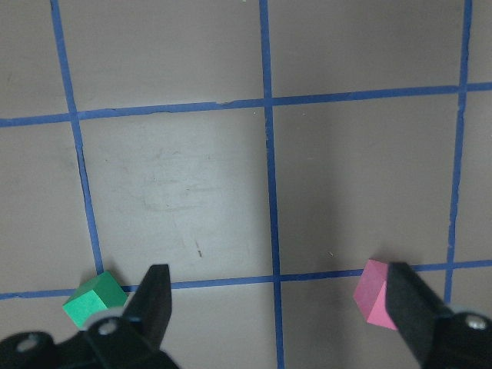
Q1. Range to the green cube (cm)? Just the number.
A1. 44.8

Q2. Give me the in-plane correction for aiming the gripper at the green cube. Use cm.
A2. left: 20.5, down: 15.7

